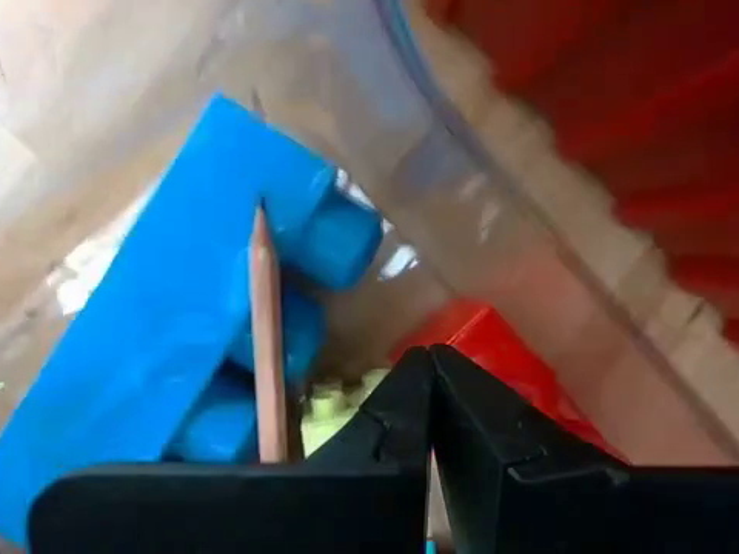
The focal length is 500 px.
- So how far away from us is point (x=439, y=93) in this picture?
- 166 millimetres
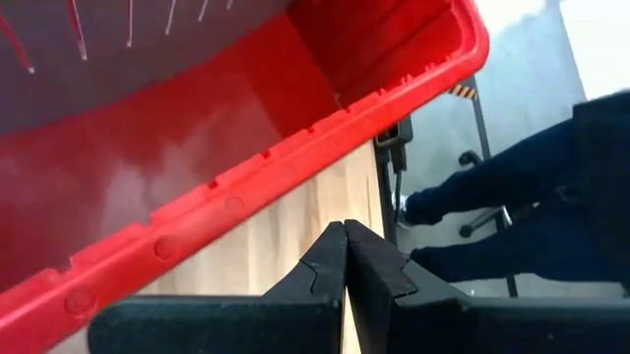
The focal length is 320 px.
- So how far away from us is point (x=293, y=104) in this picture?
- 407 millimetres
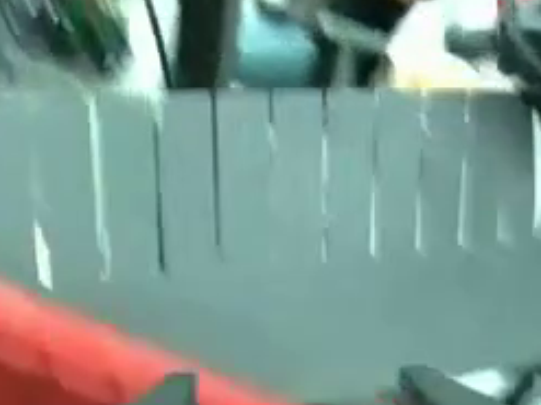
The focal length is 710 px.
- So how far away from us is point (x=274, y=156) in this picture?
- 350 millimetres
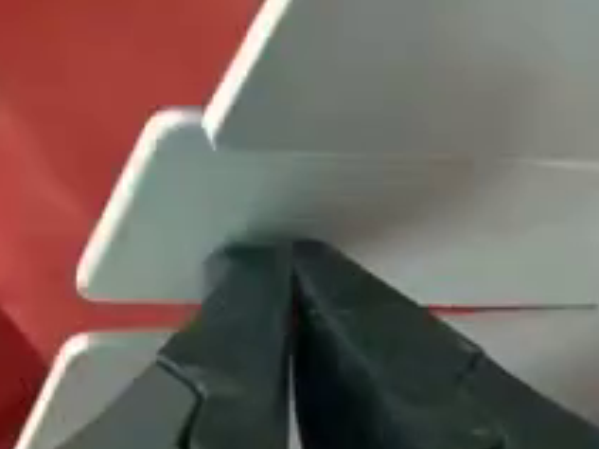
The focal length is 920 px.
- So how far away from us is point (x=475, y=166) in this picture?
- 113 millimetres
